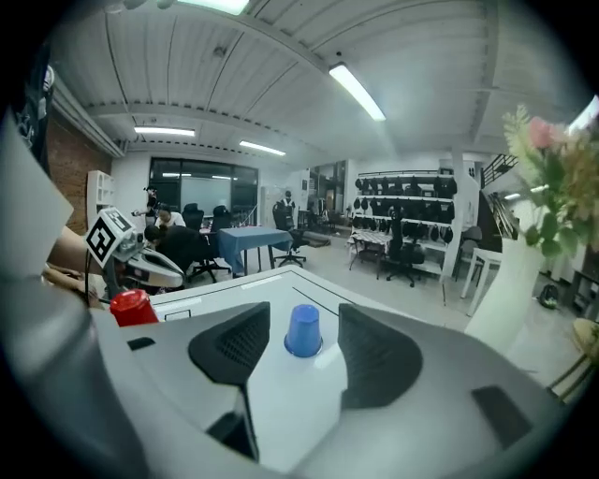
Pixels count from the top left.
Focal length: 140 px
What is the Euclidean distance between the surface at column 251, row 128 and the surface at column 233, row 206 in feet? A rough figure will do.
about 9 feet
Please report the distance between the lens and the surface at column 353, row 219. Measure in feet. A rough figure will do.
about 10 feet
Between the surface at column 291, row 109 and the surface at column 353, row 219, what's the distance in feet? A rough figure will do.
about 8 feet
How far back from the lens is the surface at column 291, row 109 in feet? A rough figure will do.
about 7 feet
